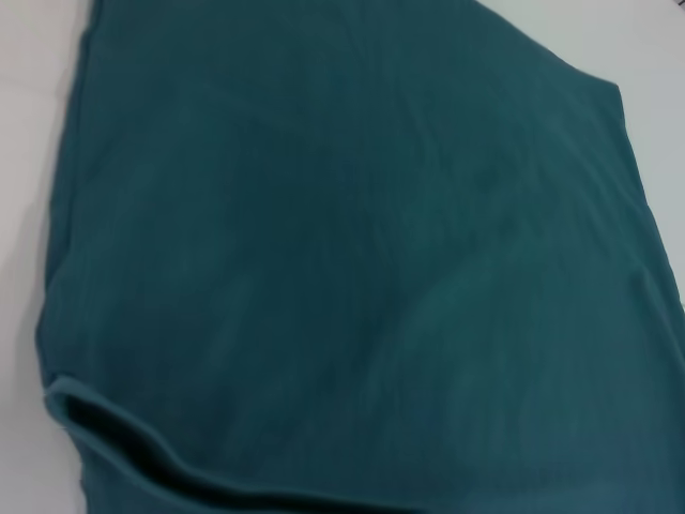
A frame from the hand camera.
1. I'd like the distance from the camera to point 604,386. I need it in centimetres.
~45.8cm
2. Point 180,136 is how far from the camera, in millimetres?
~339mm
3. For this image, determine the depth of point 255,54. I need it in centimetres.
~40.2cm
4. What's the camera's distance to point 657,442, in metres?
~0.464m
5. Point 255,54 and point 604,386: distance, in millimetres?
~324mm
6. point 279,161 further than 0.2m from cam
yes
